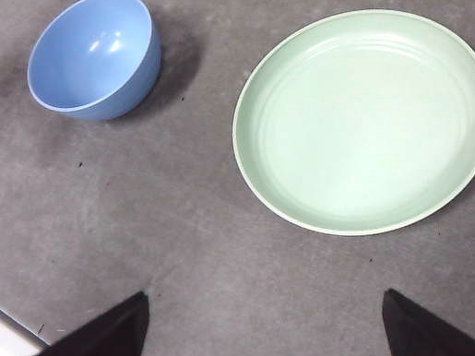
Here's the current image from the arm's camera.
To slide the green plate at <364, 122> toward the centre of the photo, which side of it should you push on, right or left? right
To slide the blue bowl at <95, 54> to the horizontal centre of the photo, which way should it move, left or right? right
